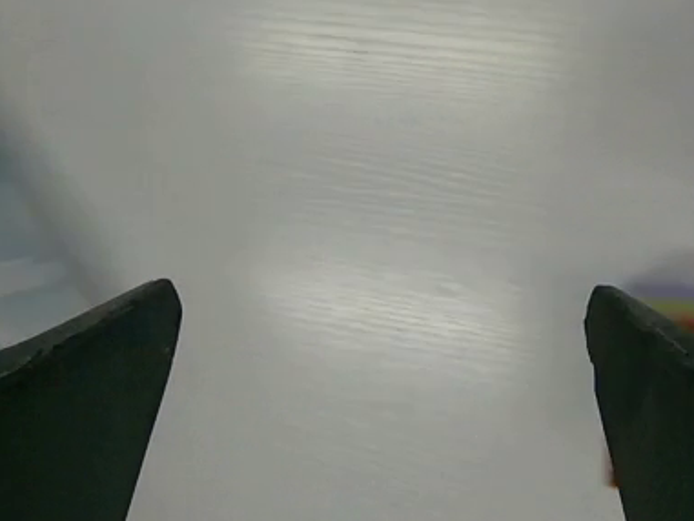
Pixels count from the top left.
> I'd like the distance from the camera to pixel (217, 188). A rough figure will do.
Approximately 36 cm.
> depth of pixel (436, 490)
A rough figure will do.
It's roughly 33 cm from the lens.
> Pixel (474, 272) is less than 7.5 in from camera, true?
No.
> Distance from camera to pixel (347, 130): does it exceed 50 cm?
No.
